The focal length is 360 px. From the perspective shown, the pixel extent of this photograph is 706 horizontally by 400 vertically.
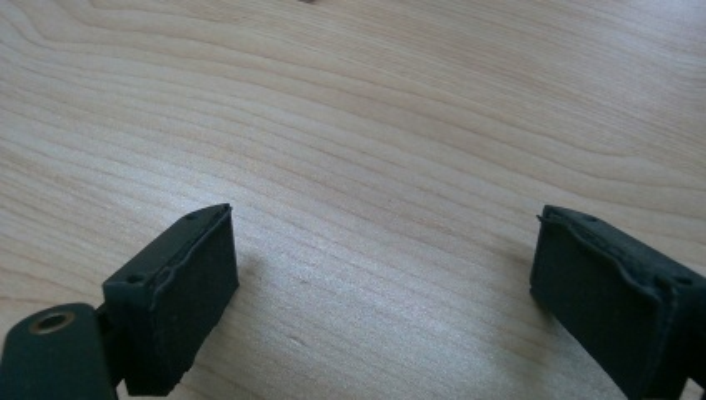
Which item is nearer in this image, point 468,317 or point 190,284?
point 190,284

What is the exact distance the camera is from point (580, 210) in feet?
0.369

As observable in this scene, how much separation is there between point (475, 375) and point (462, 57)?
0.370 feet

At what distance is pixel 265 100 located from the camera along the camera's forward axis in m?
0.132

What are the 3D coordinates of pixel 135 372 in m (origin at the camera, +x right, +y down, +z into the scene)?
(-0.037, 0.029, 0.061)

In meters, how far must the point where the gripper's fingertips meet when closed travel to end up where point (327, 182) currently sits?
0.021

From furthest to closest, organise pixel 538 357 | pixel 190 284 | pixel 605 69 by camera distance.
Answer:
1. pixel 605 69
2. pixel 538 357
3. pixel 190 284

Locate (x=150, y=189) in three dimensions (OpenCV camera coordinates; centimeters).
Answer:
(-6.5, -0.3, 11.6)

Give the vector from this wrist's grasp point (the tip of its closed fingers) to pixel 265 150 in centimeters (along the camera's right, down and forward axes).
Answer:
(-3.8, -2.3, 1.0)

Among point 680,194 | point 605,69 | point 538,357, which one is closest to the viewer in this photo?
point 538,357

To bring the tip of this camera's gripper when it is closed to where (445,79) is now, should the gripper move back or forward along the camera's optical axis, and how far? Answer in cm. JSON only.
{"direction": "forward", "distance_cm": 2.4}

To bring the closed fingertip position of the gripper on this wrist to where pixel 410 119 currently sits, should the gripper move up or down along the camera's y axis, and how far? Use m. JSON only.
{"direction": "up", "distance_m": 0.035}

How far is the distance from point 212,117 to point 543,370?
0.421ft

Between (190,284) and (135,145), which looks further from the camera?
(135,145)

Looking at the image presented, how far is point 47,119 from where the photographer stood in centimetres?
12.9

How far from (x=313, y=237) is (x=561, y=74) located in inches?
4.44

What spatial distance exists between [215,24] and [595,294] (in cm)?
16.2

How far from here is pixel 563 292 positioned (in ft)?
0.249

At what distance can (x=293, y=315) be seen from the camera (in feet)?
0.323

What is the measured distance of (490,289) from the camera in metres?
0.101

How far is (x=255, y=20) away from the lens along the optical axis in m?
0.152

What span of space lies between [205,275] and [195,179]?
0.054 meters

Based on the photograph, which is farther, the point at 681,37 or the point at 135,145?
the point at 681,37

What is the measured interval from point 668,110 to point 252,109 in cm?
15.0

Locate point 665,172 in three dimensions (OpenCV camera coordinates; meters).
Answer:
(0.103, -0.009, 0.118)

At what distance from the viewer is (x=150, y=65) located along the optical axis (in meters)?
0.141

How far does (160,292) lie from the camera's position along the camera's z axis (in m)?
0.058
